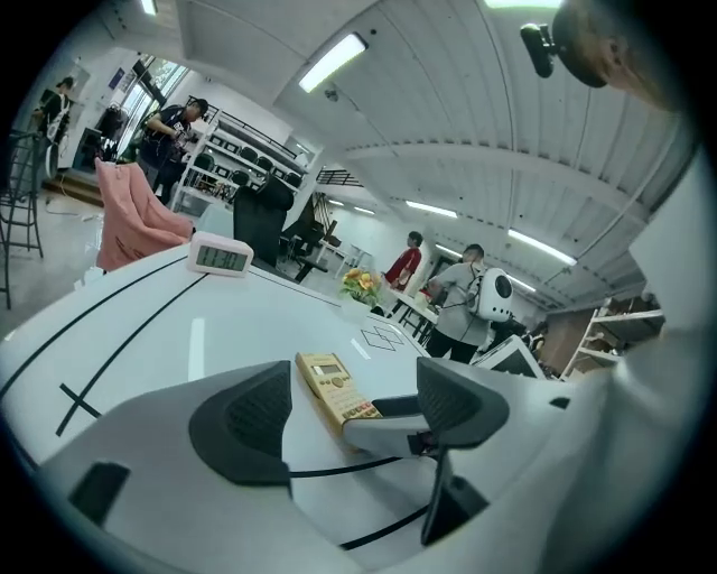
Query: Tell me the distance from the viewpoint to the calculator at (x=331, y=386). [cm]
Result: The depth is 20.8 centimetres.
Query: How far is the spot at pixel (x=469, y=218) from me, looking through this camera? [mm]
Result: Its depth is about 3299 millimetres.
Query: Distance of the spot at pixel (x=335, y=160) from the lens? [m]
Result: I'd estimate 3.324 metres.
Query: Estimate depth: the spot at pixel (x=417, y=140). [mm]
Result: Estimated at 2049 millimetres.
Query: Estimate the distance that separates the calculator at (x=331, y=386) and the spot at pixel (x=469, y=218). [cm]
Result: My estimate is 437.8 centimetres.
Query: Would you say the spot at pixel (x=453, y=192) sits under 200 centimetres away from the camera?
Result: no
